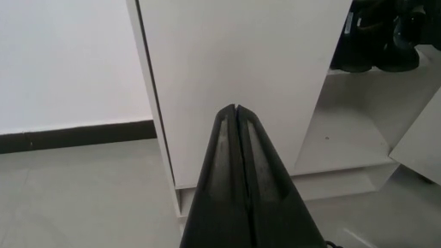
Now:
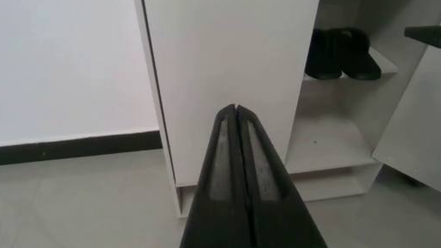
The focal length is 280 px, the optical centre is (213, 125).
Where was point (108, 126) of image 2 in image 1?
[100, 115]
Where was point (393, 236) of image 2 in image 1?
[405, 239]
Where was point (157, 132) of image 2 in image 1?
[153, 123]
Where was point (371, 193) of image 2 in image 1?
[383, 191]
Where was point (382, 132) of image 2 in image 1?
[404, 132]
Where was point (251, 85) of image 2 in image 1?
[264, 84]
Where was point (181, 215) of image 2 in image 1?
[181, 214]
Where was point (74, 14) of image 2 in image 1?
out of view
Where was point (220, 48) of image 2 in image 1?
[229, 42]
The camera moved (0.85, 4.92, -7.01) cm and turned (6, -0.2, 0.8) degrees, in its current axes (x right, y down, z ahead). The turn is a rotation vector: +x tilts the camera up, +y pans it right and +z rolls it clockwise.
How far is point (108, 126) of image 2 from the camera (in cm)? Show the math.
Match in image 1: (100, 115)
Lens distortion: small
With the camera's turn undone = (100, 115) rotated by (-6, 0.2, -0.8) degrees = (101, 146)
Disparity in y = 146 - 126 = 20 px
Pixels from centre = 146 - 125 = 21 px
Depth = (focal length * move down - pixels from centre * move ahead) / disparity = (280 * 4.92 - 21 * (-7.01)) / 20 = (1377.6 - (-147.21)) / 20 = 1524.81 / 20 = 76.2 cm
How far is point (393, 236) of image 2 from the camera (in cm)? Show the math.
Match in image 1: (405, 239)
Lens distortion: small
With the camera's turn undone = (405, 239) rotated by (-6, 0.2, -0.8) degrees = (418, 272)
Disparity in y = 272 - 236 = 36 px
Pixels from centre = 272 - 125 = 147 px
Depth = (focal length * move down - pixels from centre * move ahead) / disparity = (280 * 4.92 - 147 * (-7.01)) / 36 = (1377.6 - (-1030.47)) / 36 = 2408.07 / 36 = 66.9 cm
